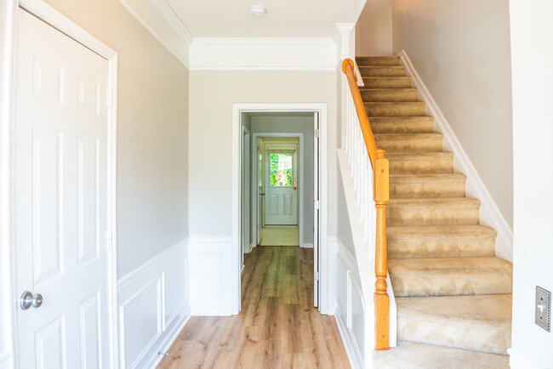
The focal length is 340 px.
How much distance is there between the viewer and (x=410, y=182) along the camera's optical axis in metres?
2.91

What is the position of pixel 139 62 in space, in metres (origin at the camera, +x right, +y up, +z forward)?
(-0.90, 0.81, 2.27)

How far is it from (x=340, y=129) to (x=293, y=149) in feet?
20.8

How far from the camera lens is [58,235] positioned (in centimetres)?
145

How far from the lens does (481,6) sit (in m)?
2.67

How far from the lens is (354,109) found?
2.58m

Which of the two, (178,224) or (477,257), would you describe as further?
(178,224)

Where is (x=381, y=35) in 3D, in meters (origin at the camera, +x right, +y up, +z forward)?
(1.75, 2.49, 5.71)

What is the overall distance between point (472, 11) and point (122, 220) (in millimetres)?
3104

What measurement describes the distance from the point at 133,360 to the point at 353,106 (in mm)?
2318

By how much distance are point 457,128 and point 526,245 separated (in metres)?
2.36

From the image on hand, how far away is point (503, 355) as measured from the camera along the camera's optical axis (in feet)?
6.20

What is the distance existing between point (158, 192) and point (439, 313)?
2053 mm

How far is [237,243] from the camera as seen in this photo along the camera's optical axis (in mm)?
3434

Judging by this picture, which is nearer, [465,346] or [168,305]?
[465,346]

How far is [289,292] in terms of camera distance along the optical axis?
4.06 metres

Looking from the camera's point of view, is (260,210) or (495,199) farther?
(260,210)

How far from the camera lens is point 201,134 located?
339 cm

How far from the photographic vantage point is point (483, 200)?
2.69 metres

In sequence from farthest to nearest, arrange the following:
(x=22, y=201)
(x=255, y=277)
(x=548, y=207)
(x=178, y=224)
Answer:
(x=255, y=277)
(x=178, y=224)
(x=22, y=201)
(x=548, y=207)

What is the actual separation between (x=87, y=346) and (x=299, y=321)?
6.50 ft

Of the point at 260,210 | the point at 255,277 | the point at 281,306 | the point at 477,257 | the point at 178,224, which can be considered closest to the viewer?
the point at 477,257

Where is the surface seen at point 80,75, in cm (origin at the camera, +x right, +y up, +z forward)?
(-92, 51, 160)
